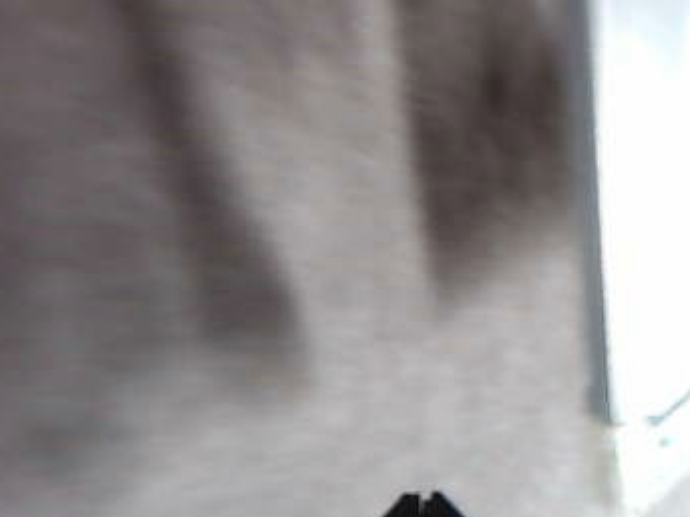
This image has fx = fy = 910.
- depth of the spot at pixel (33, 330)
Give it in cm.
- Estimated at 11.9 cm.
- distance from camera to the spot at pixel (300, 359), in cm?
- Roughly 14.7 cm.
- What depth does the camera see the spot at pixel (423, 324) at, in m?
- Estimated at 0.163 m.
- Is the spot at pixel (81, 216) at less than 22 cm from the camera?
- yes
